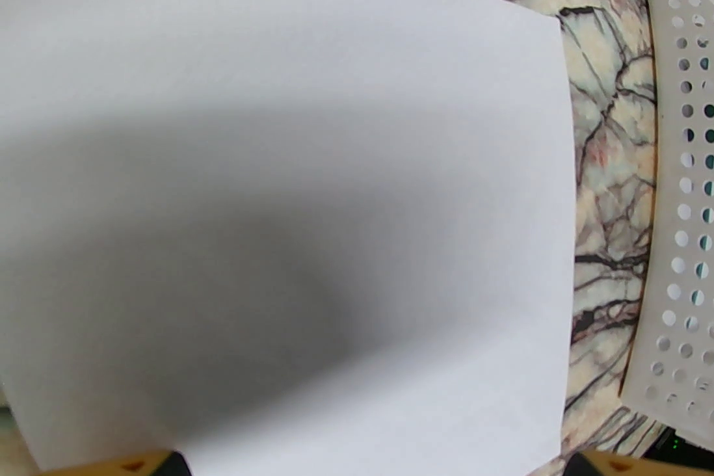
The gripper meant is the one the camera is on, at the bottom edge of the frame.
You're trying to reach the napkin at (292, 144). Move left or right? Tell me briefly.
Answer: Should be left.
Does pointing the jaws straight at the napkin at (292, 144) require an upward or a downward shift in the gripper camera image? Tell me briefly.
Answer: Up, in the image.
How far is the napkin at (292, 144) from me, looking through this camera? (in centimetres) Roughly is fine. Answer in a sentence.
Answer: I'd estimate 10 cm.
